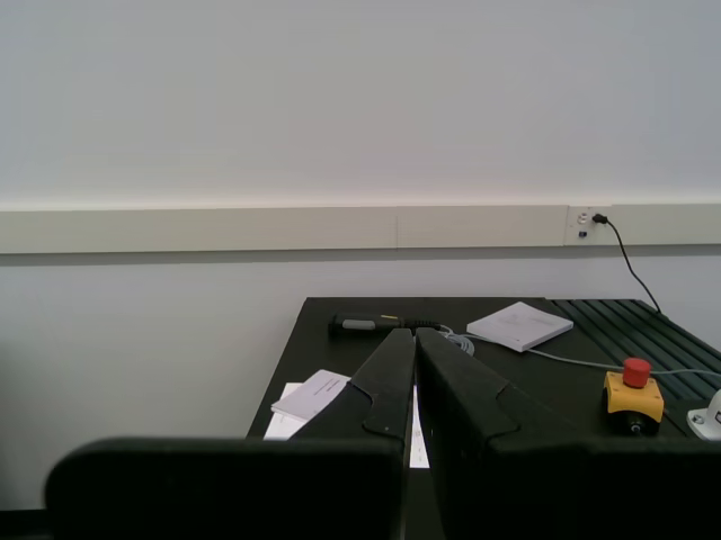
Depth check: which is nearer the camera, pixel (159, 48) or pixel (76, 428)?
a) pixel (159, 48)
b) pixel (76, 428)
=> a
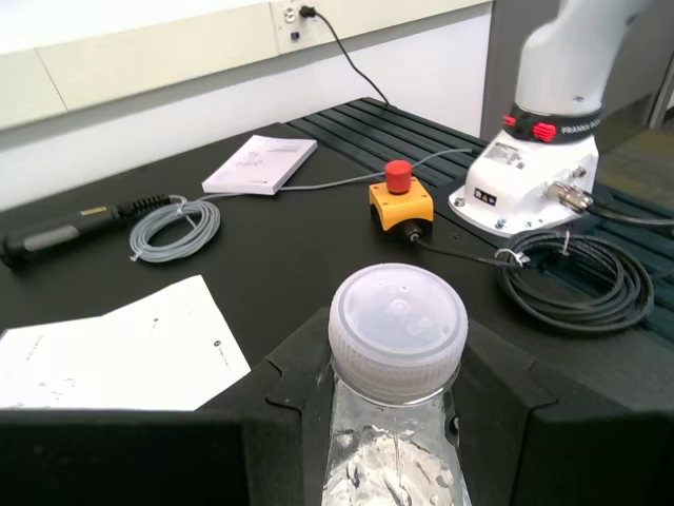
Depth check: which is nearer the camera, pixel (302, 299) or pixel (652, 18)?
a) pixel (652, 18)
b) pixel (302, 299)
=> b
